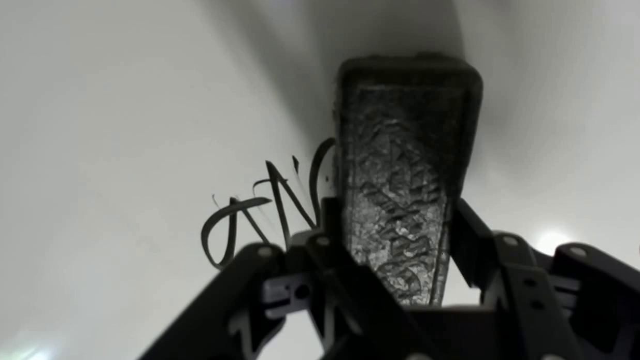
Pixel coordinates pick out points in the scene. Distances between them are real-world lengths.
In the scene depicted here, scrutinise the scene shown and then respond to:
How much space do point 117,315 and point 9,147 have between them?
123 mm

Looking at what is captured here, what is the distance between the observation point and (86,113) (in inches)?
7.15

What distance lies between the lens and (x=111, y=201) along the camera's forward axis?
206 millimetres

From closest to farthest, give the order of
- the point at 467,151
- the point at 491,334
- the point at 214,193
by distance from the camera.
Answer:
the point at 491,334 → the point at 467,151 → the point at 214,193

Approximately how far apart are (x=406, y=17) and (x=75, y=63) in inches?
5.69

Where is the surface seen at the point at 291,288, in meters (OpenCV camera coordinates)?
(-0.009, 0.033, 0.117)

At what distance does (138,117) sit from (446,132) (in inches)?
5.43

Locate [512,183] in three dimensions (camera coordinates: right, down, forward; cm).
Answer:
(9.1, 0.1, 18.0)

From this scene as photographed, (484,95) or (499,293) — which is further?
(484,95)

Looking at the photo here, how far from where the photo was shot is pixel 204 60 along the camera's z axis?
0.162 m

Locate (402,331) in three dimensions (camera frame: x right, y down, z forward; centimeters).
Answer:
(1.7, 3.1, 7.7)

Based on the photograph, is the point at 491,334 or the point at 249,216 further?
the point at 249,216

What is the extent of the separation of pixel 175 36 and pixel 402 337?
14.5cm

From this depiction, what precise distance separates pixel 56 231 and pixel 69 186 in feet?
0.124

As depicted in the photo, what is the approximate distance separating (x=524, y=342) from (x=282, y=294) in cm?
6.6

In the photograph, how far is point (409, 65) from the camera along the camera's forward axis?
131mm

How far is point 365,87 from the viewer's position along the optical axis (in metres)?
0.127

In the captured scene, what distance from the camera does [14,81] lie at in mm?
179

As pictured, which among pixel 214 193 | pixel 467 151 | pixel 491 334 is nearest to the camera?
pixel 491 334

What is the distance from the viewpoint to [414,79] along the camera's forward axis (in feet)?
0.415

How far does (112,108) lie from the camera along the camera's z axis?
0.584 ft

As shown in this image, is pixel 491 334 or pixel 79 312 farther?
pixel 79 312

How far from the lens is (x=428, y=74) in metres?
0.126
